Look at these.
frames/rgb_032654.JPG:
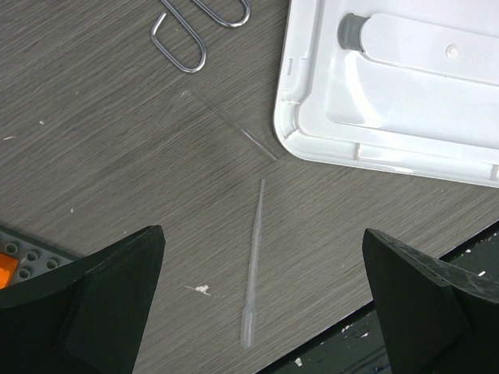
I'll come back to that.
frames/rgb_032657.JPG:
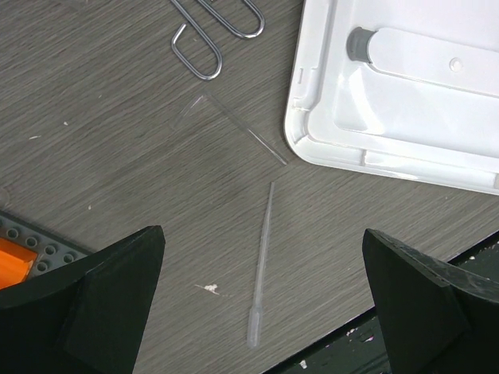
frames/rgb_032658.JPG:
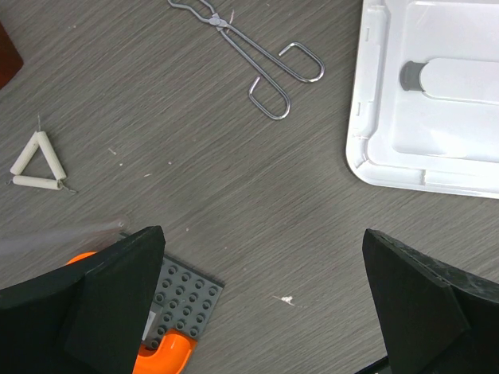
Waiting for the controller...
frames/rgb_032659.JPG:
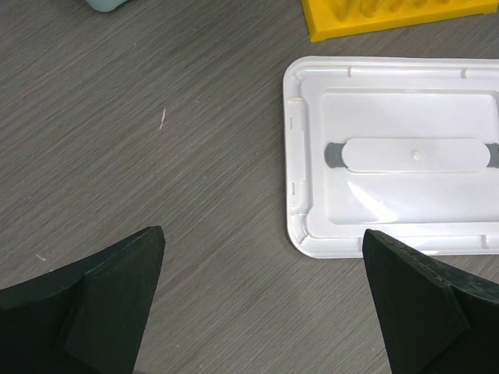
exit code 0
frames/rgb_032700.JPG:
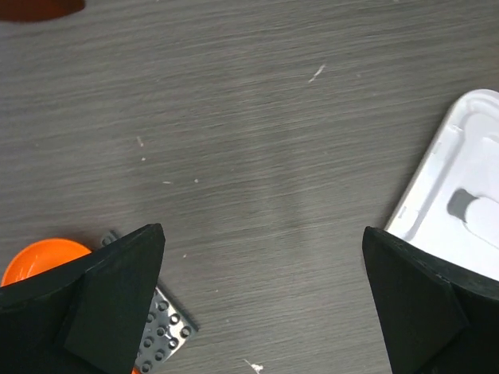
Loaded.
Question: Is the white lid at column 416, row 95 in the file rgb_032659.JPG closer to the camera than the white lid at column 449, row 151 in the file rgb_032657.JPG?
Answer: no

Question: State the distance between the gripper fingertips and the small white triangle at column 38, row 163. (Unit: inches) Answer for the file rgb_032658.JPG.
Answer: 13.8

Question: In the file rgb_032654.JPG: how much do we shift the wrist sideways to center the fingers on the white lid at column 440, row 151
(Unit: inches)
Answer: 6.2 to the right

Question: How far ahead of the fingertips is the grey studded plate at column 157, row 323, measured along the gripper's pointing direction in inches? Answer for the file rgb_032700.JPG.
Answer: 1.1

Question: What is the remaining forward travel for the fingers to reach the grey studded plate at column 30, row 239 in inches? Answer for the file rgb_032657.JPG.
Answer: 2.8

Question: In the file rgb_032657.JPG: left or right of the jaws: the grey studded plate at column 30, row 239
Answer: left

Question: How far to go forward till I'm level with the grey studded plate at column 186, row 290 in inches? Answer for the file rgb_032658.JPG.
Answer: 2.7

